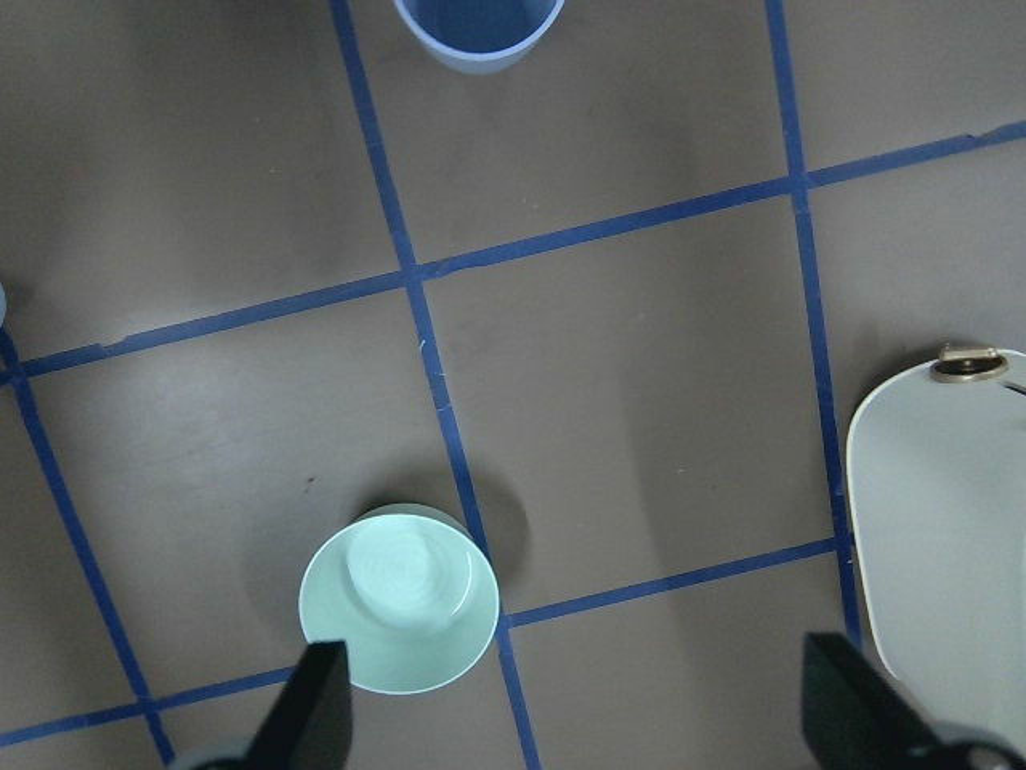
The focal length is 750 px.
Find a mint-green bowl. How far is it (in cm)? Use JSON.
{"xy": [401, 586], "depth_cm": 48.6}
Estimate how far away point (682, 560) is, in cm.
49.5
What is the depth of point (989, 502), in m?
0.48
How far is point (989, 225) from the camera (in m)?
0.45
